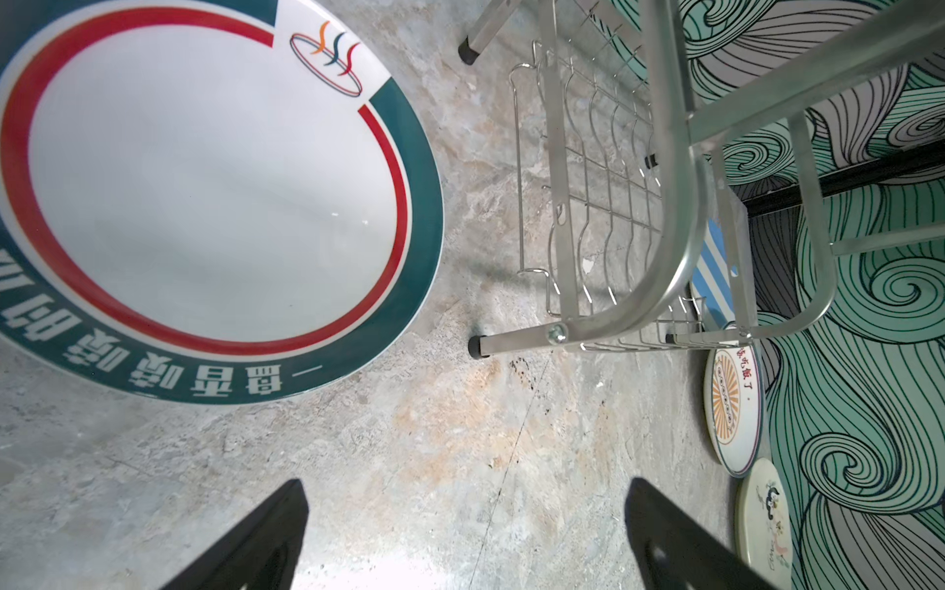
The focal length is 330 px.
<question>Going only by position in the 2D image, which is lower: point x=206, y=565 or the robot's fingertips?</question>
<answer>Point x=206, y=565.</answer>
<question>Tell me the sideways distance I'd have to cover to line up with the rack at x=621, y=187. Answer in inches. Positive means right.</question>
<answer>7.6</answer>
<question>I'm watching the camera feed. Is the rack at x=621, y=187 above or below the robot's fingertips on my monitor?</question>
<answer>Above.</answer>
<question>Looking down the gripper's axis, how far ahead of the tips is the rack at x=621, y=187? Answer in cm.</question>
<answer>35.5</answer>
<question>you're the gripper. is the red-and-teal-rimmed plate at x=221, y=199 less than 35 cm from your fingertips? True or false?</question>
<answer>True.</answer>
